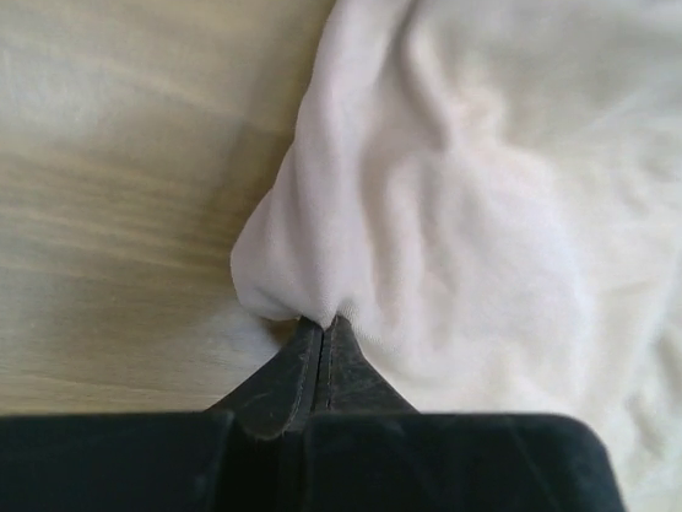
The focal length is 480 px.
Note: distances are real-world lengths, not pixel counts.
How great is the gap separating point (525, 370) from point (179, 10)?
0.205 metres

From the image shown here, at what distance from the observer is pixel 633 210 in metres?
0.237

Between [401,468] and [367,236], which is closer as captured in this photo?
[401,468]

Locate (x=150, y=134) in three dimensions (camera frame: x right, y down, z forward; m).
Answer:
(-0.067, -0.043, 0.171)

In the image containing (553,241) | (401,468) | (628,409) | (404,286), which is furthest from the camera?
(628,409)

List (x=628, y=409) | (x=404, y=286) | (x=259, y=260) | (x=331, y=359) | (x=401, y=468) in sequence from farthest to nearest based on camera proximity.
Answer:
1. (x=628, y=409)
2. (x=404, y=286)
3. (x=259, y=260)
4. (x=331, y=359)
5. (x=401, y=468)

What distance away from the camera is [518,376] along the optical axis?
21.9 cm

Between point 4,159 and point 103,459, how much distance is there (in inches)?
6.31

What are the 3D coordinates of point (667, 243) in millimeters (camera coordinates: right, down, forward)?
(173, -6, 250)

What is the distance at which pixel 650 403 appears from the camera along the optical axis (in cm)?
27.5

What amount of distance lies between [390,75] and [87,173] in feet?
0.372

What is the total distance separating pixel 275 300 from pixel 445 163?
83 millimetres

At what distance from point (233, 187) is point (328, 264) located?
5.6cm

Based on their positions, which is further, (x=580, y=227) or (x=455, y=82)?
(x=580, y=227)

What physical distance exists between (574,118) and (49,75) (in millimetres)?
203

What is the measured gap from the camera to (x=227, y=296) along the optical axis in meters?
0.192

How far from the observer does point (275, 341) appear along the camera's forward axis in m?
0.203

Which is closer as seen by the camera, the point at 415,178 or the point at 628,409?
the point at 415,178

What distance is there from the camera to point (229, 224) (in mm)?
187

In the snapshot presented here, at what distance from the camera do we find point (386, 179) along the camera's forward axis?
181 mm

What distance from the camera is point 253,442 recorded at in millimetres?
41

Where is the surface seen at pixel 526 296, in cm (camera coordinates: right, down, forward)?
(8.2, 1.8, 20.9)

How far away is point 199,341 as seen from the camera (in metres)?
0.190
